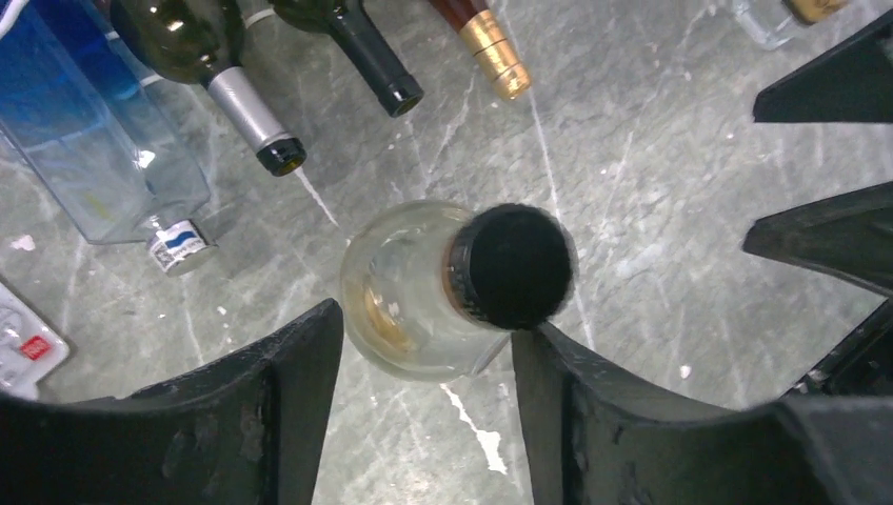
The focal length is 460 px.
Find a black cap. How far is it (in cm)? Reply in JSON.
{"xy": [510, 267], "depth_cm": 9.5}
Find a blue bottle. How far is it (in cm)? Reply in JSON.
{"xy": [84, 126], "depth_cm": 25.1}
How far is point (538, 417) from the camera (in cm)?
11.2
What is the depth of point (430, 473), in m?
0.34
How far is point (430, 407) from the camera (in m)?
0.34
